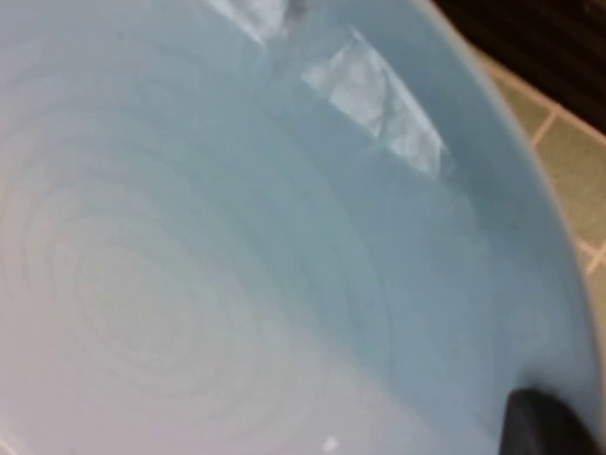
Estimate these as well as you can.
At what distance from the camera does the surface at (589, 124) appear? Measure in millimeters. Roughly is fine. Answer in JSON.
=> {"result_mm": 305}
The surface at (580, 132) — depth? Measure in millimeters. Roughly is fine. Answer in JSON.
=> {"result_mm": 307}
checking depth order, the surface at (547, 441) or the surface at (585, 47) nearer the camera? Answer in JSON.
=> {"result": "surface at (547, 441)"}
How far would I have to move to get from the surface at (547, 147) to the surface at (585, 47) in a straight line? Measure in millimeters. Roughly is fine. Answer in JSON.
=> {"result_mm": 43}
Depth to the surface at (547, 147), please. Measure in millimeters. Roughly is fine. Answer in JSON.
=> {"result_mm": 309}
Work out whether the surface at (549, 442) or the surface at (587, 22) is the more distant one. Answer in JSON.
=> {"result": "surface at (587, 22)"}
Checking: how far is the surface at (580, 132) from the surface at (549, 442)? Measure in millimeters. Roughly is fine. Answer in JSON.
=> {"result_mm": 239}
